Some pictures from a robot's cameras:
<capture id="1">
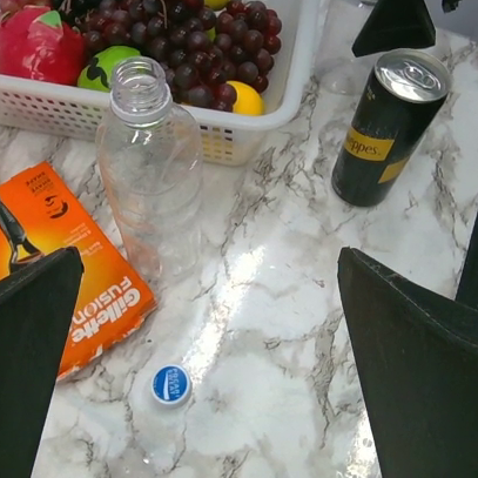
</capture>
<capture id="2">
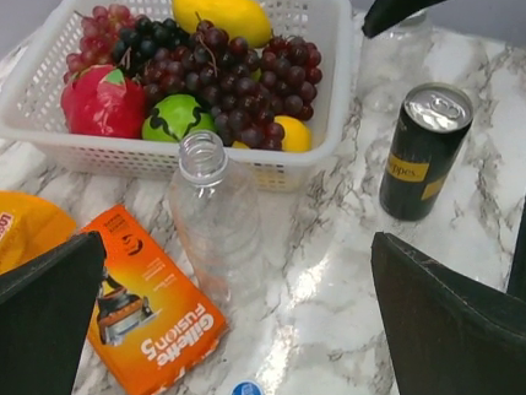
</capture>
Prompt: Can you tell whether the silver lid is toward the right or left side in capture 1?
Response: right

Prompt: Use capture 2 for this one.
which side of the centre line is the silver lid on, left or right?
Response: right

